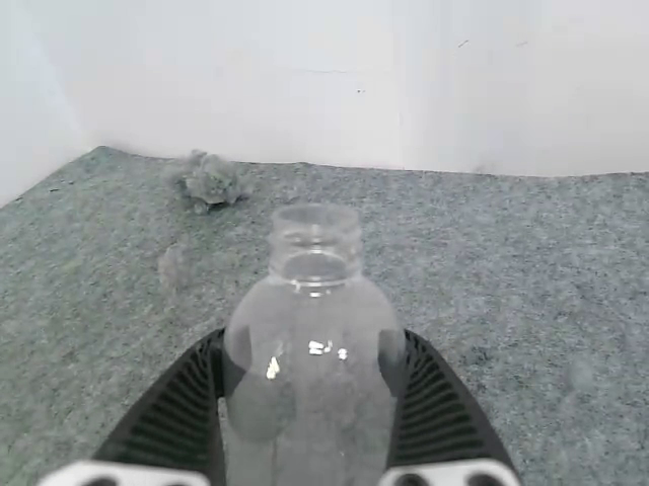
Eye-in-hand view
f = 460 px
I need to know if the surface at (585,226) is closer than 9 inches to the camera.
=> nope
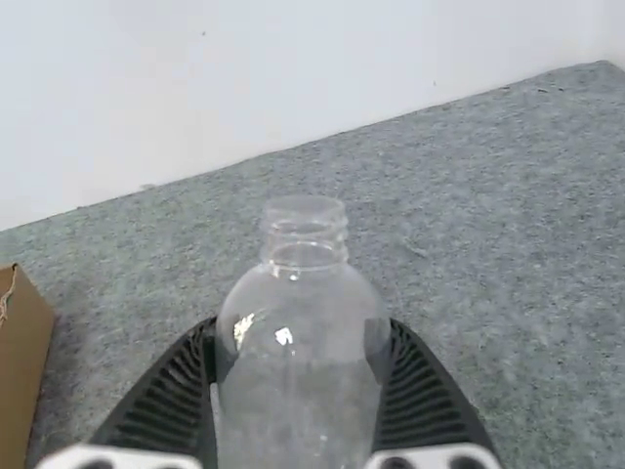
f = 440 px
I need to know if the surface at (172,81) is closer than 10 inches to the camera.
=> nope
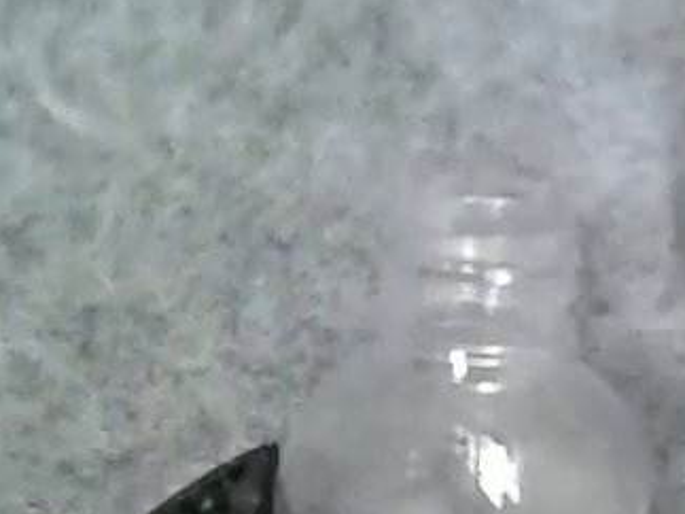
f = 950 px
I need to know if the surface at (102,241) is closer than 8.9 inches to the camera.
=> yep
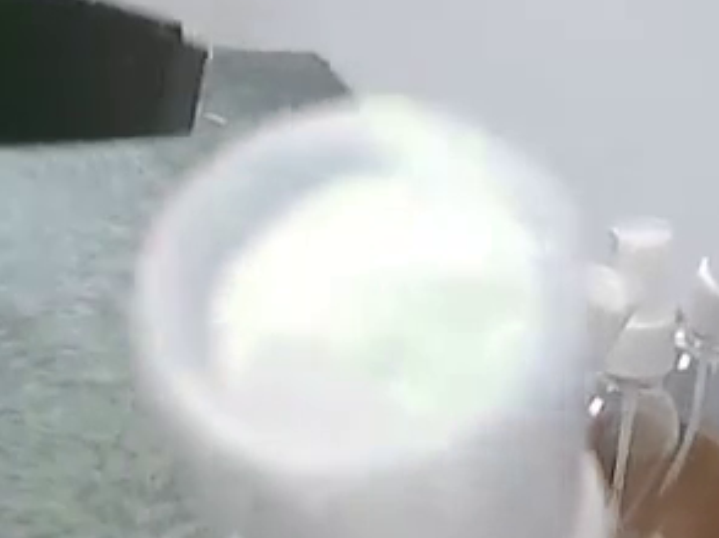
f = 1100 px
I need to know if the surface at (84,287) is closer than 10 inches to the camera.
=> nope
